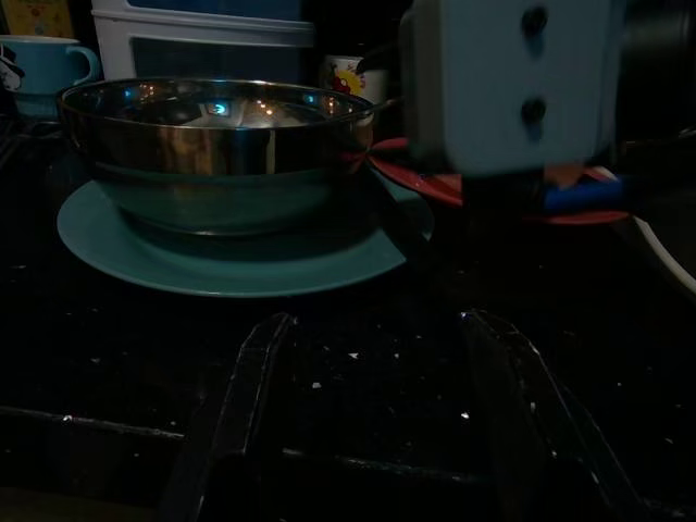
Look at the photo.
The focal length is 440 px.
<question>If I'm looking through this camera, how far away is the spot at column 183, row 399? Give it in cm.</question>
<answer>approx. 15.3 cm</answer>
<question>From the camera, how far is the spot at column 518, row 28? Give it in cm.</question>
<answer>approx. 9.3 cm</answer>
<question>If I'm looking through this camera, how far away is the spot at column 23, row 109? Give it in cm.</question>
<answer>approx. 48.5 cm</answer>
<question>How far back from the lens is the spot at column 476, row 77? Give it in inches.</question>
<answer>approx. 3.8 in</answer>
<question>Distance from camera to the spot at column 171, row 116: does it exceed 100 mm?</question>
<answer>yes</answer>
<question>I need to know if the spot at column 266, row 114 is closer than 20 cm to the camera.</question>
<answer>no</answer>
